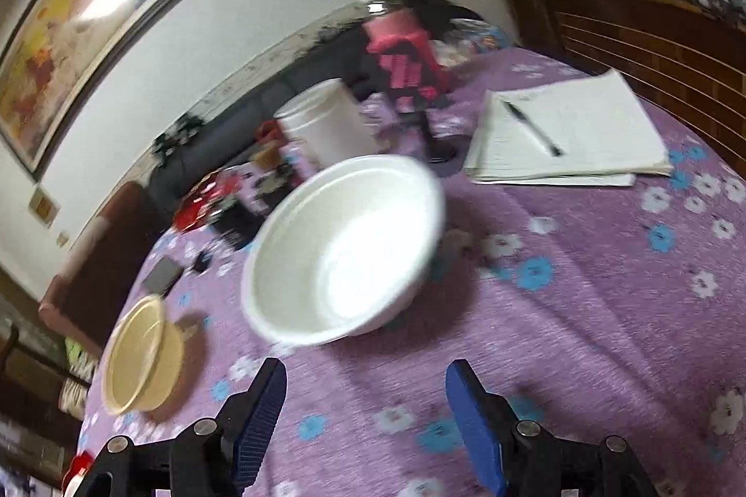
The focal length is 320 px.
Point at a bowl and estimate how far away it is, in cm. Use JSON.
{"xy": [342, 255], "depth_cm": 26.3}
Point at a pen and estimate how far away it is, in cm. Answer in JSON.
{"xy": [518, 114], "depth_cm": 26.9}
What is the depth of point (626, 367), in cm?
11.8
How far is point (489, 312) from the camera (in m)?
0.18
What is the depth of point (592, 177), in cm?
18.8
